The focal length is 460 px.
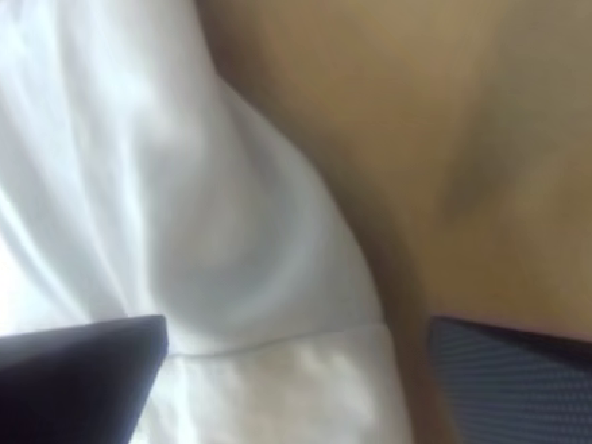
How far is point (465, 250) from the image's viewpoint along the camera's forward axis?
0.418ft

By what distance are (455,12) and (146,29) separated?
0.354ft

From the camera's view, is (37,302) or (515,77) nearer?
(515,77)

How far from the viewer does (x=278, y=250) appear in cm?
13.0

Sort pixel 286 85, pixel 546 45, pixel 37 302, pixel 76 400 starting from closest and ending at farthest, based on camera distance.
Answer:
pixel 76 400, pixel 546 45, pixel 286 85, pixel 37 302

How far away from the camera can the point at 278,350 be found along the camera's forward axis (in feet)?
0.426

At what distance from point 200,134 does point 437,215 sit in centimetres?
7.4

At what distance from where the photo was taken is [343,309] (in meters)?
0.126

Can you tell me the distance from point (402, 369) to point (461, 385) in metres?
0.055

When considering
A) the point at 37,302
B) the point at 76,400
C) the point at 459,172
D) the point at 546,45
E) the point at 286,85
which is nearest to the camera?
the point at 76,400

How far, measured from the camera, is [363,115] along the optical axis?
13.7 cm

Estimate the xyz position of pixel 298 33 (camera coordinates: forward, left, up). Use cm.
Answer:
(14.3, -0.1, 6.2)

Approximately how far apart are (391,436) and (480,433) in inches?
1.56

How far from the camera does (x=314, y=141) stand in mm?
148

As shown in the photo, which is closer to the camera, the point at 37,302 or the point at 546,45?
the point at 546,45

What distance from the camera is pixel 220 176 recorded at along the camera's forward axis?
13.4cm

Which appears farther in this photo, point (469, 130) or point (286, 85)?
point (286, 85)

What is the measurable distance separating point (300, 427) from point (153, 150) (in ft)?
0.314

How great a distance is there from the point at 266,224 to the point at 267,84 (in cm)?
5.4

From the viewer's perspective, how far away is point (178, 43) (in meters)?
0.148

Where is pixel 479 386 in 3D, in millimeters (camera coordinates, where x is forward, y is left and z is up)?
(88, -38, -35)

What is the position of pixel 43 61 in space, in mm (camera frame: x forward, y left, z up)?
(245, 157, 99)

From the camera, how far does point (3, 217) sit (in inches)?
13.51
